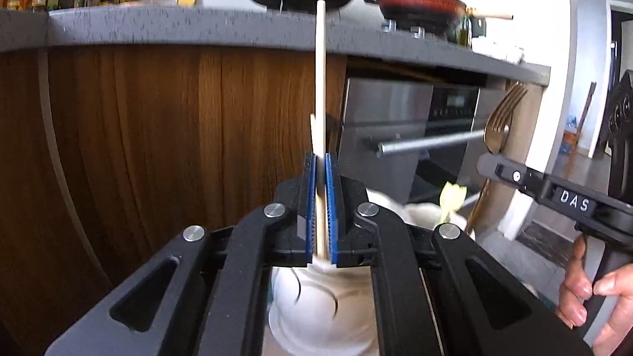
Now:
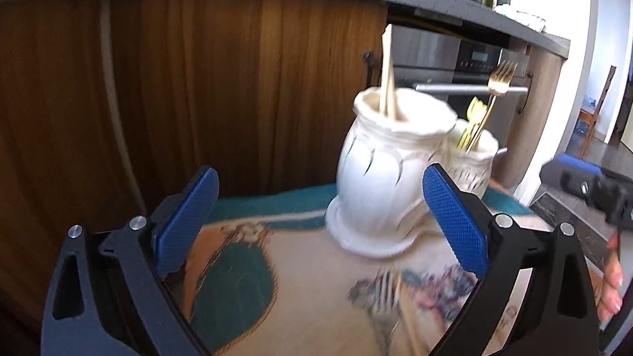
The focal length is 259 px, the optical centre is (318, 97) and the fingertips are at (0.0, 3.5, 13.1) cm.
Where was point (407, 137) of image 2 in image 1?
[339, 278]
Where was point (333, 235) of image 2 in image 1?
[277, 340]
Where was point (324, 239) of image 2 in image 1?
[270, 339]
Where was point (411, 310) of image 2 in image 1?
out of view
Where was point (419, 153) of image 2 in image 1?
[355, 291]
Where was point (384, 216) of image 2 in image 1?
[325, 338]
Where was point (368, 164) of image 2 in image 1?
[297, 294]
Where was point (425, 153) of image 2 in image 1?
[363, 289]
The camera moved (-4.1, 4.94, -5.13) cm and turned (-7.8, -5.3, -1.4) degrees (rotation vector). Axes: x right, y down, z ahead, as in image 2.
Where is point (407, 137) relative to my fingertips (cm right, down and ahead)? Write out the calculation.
Same point in image 1: (339, 278)
Lens distortion: too large to triangulate
Estimated depth ≈ 17.0 cm
Right of the camera ≈ 6.2 cm
Down from the camera ≈ 2.8 cm
From the fingertips = (right, down, depth) − fingertips = (6.2, 2.8, 17.0) − (0.0, 3.5, 13.1) = (6.2, -0.7, 3.9) cm
Between the fingers? no
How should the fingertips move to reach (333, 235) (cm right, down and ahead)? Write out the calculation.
Same point in image 1: (277, 340)
Lens distortion: too large to triangulate
Estimated depth ≈ 22.4 cm
Right of the camera ≈ 1.5 cm
Down from the camera ≈ 13.3 cm
From the fingertips = (right, down, depth) − fingertips = (1.5, 13.3, 22.4) − (0.0, 3.5, 13.1) = (1.5, 9.8, 9.3) cm
Between the fingers? no
